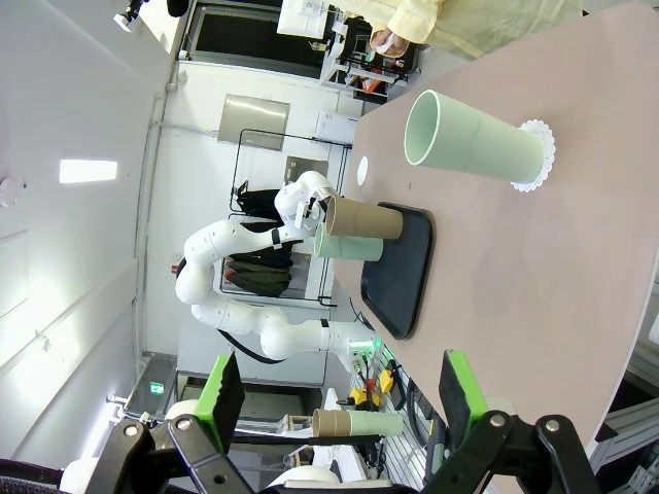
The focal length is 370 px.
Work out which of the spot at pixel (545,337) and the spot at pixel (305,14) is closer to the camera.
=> It's the spot at pixel (545,337).
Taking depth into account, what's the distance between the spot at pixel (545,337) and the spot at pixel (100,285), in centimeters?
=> Best guess: 363 centimetres.
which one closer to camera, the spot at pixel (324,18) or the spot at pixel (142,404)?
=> Looks like the spot at pixel (324,18).
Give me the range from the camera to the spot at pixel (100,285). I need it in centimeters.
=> Its depth is about 306 centimetres.
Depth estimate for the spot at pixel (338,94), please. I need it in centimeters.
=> That's 434 centimetres.
